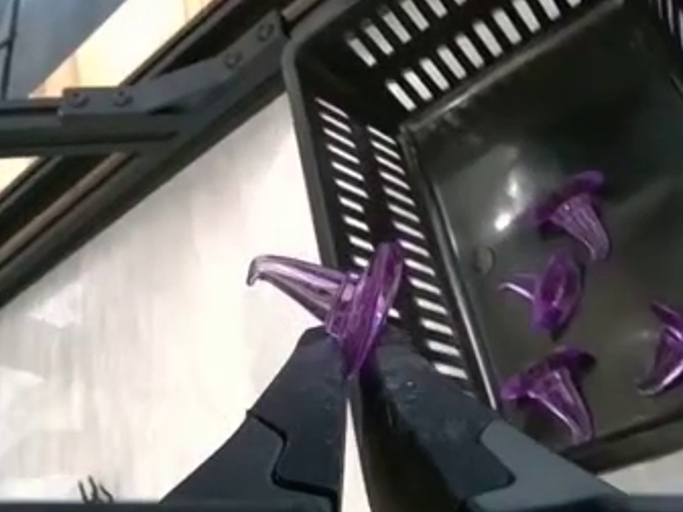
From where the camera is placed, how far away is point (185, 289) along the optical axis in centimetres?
29.6

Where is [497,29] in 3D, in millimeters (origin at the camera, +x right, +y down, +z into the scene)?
(51, -74, 221)

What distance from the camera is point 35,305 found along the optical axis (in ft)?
1.22

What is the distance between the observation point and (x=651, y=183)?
0.611ft

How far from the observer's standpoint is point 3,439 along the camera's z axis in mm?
342

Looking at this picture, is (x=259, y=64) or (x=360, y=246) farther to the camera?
(x=259, y=64)

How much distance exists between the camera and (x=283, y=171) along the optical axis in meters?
0.28

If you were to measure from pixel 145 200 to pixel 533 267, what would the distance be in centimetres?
21.8

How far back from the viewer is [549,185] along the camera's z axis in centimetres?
20.4

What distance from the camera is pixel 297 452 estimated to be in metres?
0.07

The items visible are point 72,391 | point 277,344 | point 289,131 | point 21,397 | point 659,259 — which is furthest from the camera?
point 21,397

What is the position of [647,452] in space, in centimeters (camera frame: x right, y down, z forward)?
(5.3, 3.4, 11.8)

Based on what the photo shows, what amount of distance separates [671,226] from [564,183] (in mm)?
34

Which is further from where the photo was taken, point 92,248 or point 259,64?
point 92,248

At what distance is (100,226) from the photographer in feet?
1.17

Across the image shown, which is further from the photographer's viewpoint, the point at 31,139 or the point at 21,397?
the point at 21,397

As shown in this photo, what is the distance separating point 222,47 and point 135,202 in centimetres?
9.2

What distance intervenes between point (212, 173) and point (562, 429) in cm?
20.2

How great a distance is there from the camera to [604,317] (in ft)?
0.59

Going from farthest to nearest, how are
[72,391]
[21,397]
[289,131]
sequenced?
[21,397] > [72,391] > [289,131]

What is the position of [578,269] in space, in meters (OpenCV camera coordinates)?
(0.066, 0.004, 0.189)

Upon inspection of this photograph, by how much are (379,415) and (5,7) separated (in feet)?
11.33

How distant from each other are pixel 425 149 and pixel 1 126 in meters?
0.20
